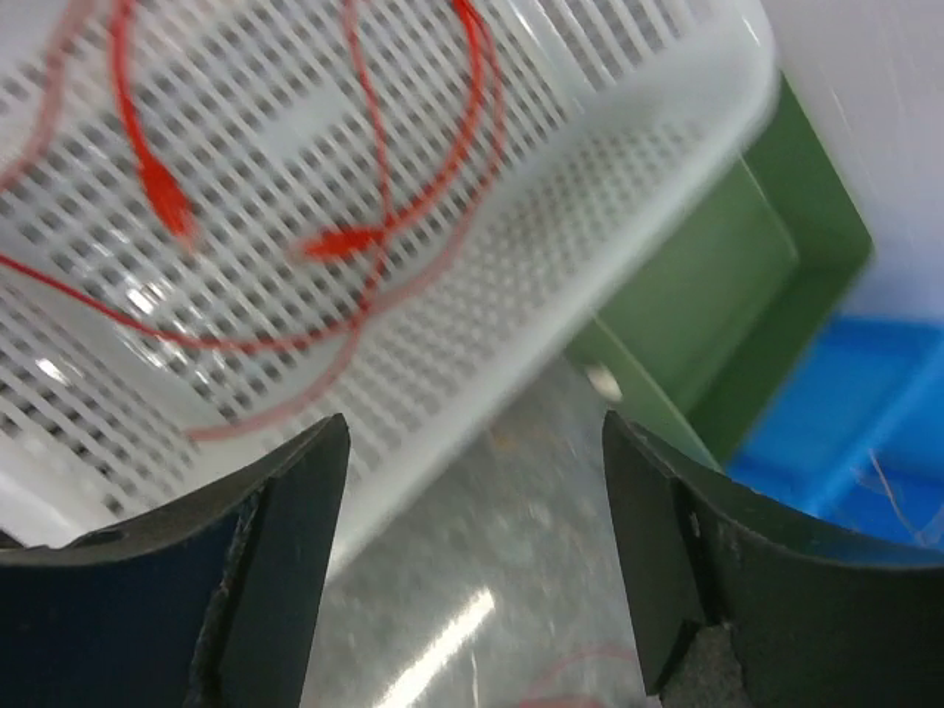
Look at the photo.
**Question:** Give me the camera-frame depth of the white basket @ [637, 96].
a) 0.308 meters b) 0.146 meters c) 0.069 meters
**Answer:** a) 0.308 meters

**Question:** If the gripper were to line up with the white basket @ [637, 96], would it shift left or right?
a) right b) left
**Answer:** a) right

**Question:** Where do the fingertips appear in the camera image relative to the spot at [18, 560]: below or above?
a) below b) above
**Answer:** b) above

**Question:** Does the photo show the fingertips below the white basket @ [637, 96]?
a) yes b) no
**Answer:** a) yes

